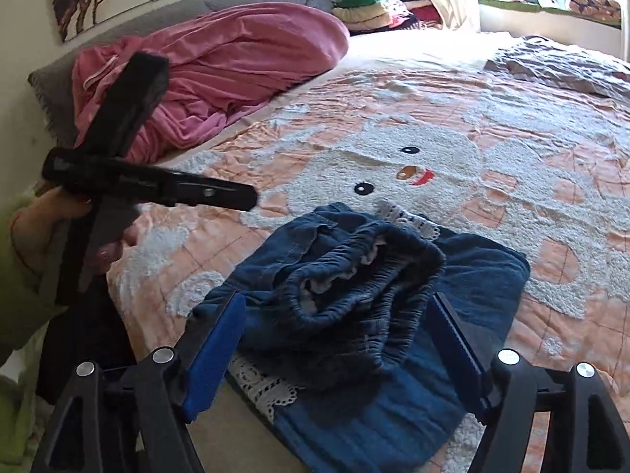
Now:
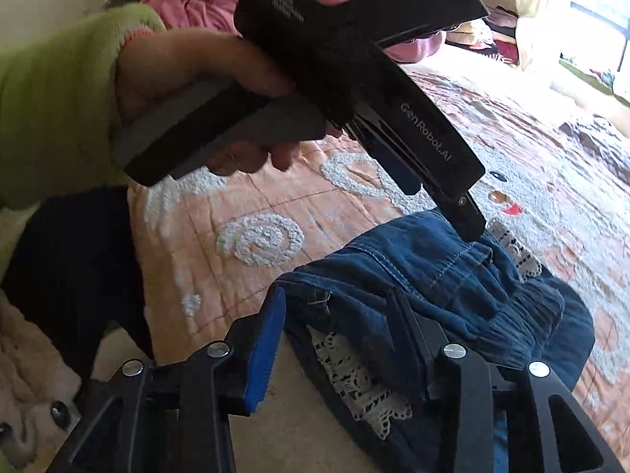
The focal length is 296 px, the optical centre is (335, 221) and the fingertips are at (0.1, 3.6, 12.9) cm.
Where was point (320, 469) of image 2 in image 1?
[246, 456]
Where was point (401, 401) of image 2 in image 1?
[287, 389]
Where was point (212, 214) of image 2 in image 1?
[161, 288]
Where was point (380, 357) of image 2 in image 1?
[268, 353]
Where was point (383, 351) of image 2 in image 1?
[263, 346]
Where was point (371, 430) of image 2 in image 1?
[268, 416]
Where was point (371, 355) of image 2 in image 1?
[257, 352]
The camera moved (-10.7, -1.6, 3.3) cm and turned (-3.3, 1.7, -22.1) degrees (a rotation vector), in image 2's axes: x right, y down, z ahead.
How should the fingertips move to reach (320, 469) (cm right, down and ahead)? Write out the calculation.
In image 1: (246, 456)
Lens distortion: too large to triangulate
Estimated depth ≈ 11.8 cm
Right of the camera ≈ -0.8 cm
Down from the camera ≈ 13.5 cm
Offset = (right, down, depth) − fingertips = (-0.8, 13.5, 11.8) − (0.1, 3.6, 12.9) = (-0.9, 9.9, -1.1) cm
Is that point where the fingertips would close? no
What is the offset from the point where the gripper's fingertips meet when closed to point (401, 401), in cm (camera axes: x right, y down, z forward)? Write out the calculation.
In image 1: (287, 389)
Lens distortion: too large to triangulate
Estimated depth ≈ 12.8 cm
Right of the camera ≈ 3.4 cm
Down from the camera ≈ 9.2 cm
Offset = (right, down, depth) − fingertips = (3.4, 9.2, 12.8) − (0.1, 3.6, 12.9) = (3.3, 5.6, -0.1) cm
Is that point where the fingertips would close? no
